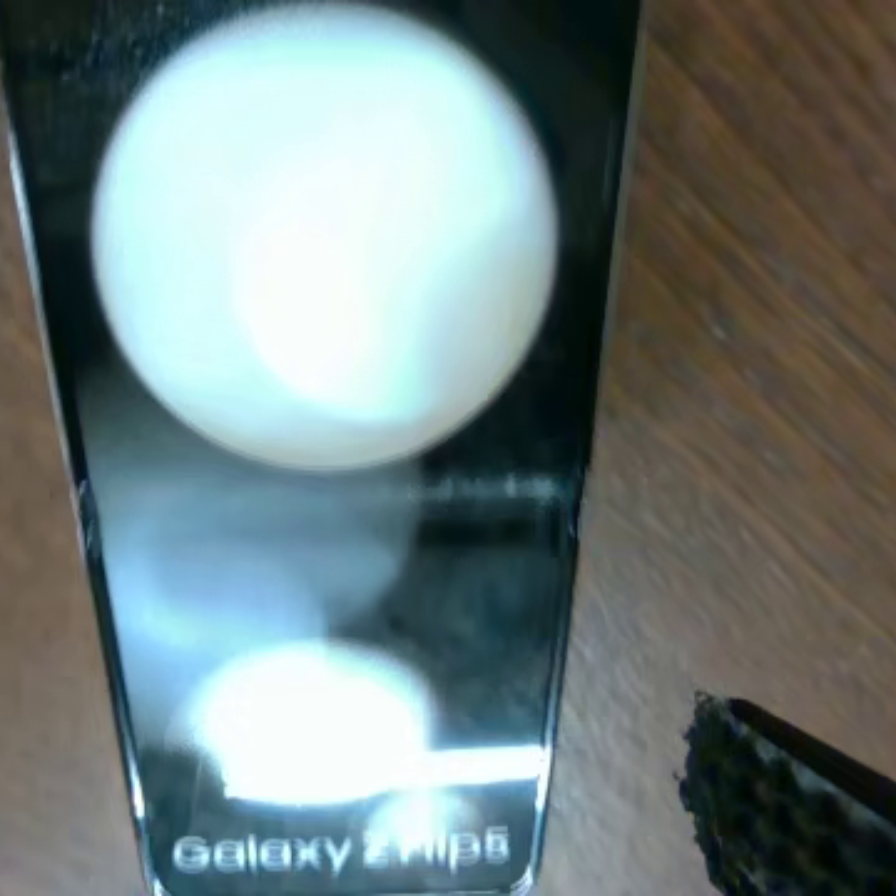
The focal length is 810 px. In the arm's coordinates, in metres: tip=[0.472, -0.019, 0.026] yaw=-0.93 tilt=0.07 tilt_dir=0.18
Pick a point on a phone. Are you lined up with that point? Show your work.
Phone: pixel (317, 501)
Where the gripper would land: (319, 602)
Error right in the image: about 0.000 m
Error up in the image: about 0.017 m
Image right, in the arm's axes = (cos(yaw), sin(yaw)) = (cos(-0.93), sin(-0.93)) = (0.598, -0.802)
Image up, in the arm's axes = (-sin(yaw), cos(yaw)) = (0.802, 0.598)
Move = error right * image right + error up * image up = 0.000 * (0.598, -0.802) + 0.017 * (0.802, 0.598) = (0.014, 0.010) m
Target = tip + move = (0.472, -0.019) + (0.014, 0.010) = (0.486, -0.009) m
Length of the move = sqrt(0.014^2 + 0.010^2) = 0.017 m
Lined up (within 0.02 m)? 0.017 < 0.02, so yes
